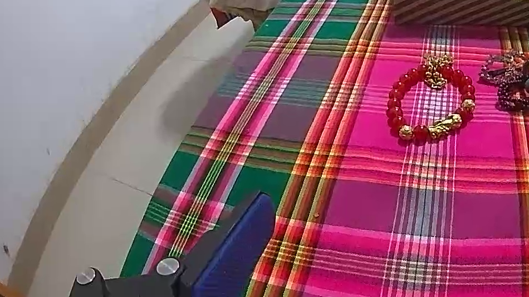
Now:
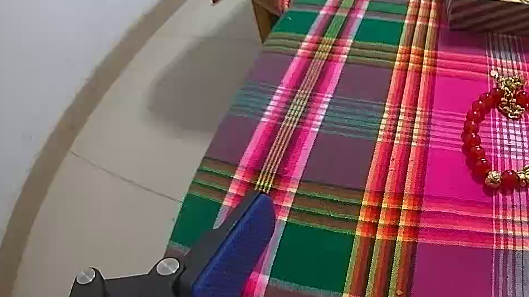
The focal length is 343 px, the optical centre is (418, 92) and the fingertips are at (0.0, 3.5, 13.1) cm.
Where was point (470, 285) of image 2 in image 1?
[374, 213]
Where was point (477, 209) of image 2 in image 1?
[390, 156]
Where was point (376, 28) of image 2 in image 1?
[334, 27]
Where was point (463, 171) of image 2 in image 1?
[384, 128]
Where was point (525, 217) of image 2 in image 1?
[433, 163]
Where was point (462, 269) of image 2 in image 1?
[369, 200]
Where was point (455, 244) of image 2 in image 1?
[366, 181]
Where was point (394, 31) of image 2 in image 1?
[348, 29]
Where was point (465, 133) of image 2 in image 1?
[389, 99]
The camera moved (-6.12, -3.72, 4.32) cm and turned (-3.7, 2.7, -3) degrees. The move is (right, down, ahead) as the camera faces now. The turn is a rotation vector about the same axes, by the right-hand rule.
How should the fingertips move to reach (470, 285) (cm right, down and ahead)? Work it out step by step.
Same point in image 1: (374, 213)
Lens distortion: too large to triangulate
Depth ~ 14.4 cm
Right of the camera ~ 2.4 cm
Down from the camera ~ 9.2 cm
Offset = (right, down, depth) - fingertips = (2.4, 9.2, 14.4) - (0.0, 3.5, 13.1) = (2.4, 5.7, 1.3) cm
Is that point where the fingertips would close? no
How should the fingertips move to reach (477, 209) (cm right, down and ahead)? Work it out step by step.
Same point in image 1: (390, 156)
Lens distortion: small
Without the rotation = (390, 156) rotated by (3.7, -2.7, 3) degrees = (371, 132)
Shift in x = 371 - 477 = -106 px
Pixels from centre = 371 - 418 = -47 px
Depth = (focal length * move right - pixels from centre * move ahead) / shift = (343 * (-6.12) - (-47) * 4.32) / (-106) = (-2099.16 - (-203.04)) / (-106) = -1896.12 / (-106) = 17.9 cm
Right of the camera ~ 3.2 cm
Down from the camera ~ 6.4 cm
Offset = (right, down, depth) - fingertips = (3.2, 6.4, 17.9) - (0.0, 3.5, 13.1) = (3.2, 2.9, 4.8) cm
Is that point where the fingertips would close? no
